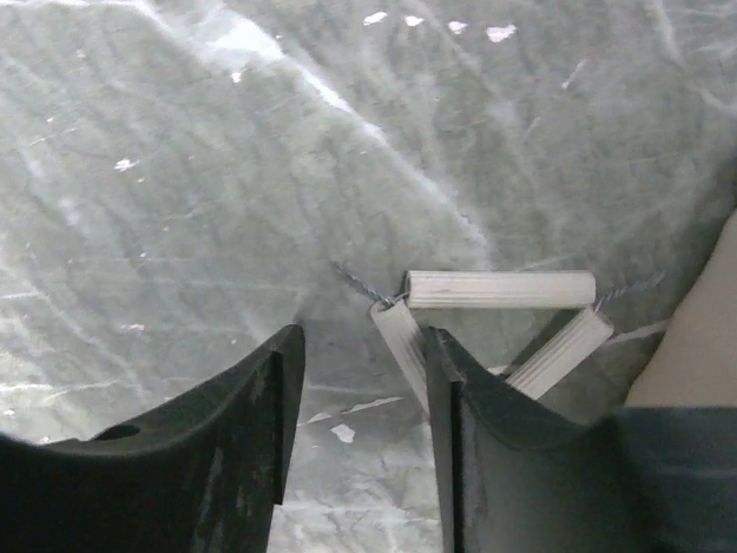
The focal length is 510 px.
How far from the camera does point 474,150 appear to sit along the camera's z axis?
0.439 ft

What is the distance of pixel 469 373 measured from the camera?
0.104 meters

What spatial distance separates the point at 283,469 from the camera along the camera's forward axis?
0.140 m

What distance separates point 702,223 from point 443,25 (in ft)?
0.320

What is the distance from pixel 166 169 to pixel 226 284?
3.5 centimetres

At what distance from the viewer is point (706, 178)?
143 millimetres

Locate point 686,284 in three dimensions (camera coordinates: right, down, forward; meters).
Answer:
(0.101, 0.003, 0.158)

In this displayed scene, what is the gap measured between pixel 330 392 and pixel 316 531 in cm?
6.5

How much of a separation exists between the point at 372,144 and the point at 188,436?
0.281 feet

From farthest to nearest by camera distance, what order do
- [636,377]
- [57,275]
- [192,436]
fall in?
[636,377]
[57,275]
[192,436]

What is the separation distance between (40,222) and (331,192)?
7.5 centimetres

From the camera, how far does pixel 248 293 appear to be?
0.480ft

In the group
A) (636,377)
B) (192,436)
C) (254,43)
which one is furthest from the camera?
(636,377)

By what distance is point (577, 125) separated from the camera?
5.24 inches

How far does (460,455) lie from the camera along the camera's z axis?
9.6 cm

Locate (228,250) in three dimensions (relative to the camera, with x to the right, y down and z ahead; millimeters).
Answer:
(-38, -7, 140)

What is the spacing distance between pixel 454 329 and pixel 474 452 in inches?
3.06

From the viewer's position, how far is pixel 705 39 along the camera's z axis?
126 millimetres

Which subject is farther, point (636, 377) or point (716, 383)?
point (636, 377)

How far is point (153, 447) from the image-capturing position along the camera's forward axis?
0.063m

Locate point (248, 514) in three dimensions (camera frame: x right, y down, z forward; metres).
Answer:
(-0.024, 0.047, 0.102)

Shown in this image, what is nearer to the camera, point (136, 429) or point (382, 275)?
point (136, 429)

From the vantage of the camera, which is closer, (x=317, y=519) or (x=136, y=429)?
(x=136, y=429)
